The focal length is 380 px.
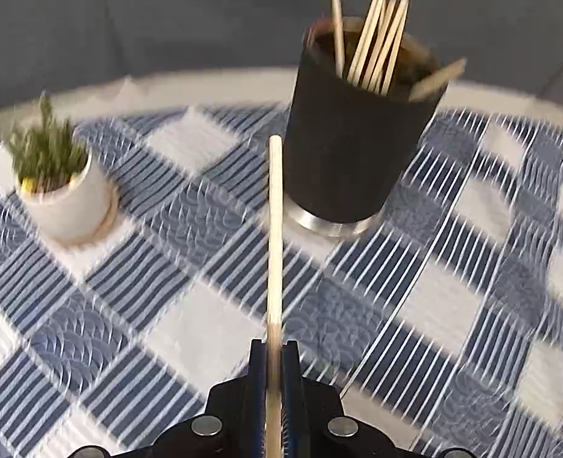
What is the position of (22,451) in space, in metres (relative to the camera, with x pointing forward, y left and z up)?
(0.205, 0.203, -0.170)

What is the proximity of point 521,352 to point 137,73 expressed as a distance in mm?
538

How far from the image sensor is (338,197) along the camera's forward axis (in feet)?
1.001

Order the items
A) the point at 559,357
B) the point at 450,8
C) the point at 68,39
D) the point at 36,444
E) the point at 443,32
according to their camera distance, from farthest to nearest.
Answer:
the point at 443,32 > the point at 450,8 > the point at 68,39 > the point at 559,357 > the point at 36,444

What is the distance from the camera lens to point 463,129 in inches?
18.24

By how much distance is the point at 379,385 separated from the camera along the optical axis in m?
0.276

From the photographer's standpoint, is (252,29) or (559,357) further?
(252,29)

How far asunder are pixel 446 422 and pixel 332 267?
170mm

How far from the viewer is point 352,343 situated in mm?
293

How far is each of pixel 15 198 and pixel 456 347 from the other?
458 mm

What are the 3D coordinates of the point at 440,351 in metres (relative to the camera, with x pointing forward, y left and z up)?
(0.297, -0.140, -0.105)

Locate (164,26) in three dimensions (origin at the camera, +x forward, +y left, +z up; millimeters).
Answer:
(376, 131, 236)

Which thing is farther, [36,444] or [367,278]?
[367,278]

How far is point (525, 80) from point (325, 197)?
498 mm

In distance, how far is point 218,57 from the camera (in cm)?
43.2

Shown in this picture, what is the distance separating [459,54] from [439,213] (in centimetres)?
27.4

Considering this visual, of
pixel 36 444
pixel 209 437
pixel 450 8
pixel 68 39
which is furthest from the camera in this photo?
pixel 450 8

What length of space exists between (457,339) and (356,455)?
284mm

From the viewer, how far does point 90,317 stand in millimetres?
274

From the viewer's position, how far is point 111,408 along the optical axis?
0.239m

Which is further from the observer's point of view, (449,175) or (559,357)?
(449,175)

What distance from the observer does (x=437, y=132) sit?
450 millimetres

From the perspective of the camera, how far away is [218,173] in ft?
1.198
